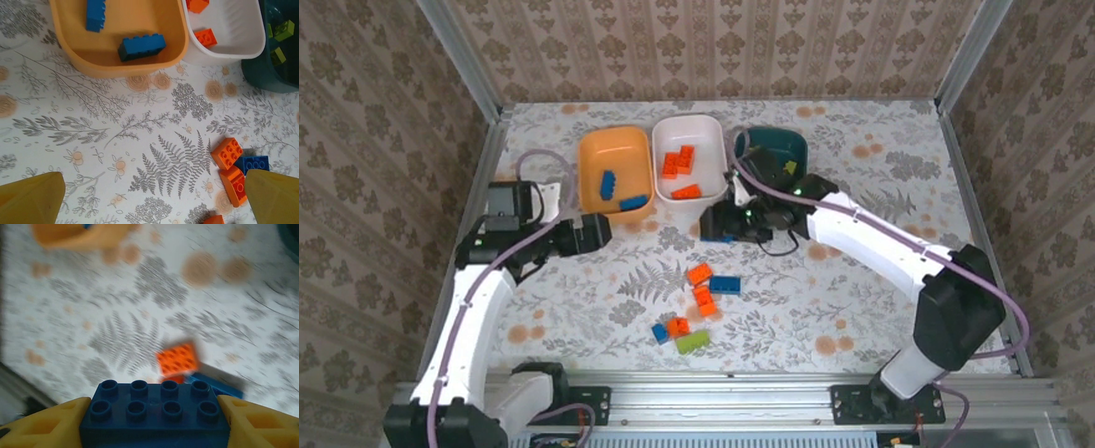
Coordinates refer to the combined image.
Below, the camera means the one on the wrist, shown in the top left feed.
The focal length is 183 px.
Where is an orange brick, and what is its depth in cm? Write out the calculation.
Position in the image: (227, 153)
Opposite edges: (216, 164), (237, 142)
Span in the image = √((237 − 216)² + (164 − 142)²) = 30 px
Physical span ≈ 5.1 cm
Distance from the camera = focal length × physical span ÷ span in the image = 183 × 5.1 ÷ 30 = 31.1 cm
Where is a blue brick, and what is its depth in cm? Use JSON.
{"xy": [252, 164], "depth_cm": 31.7}
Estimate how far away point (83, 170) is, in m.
0.233
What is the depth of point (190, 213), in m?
0.281
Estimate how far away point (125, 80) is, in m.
0.273
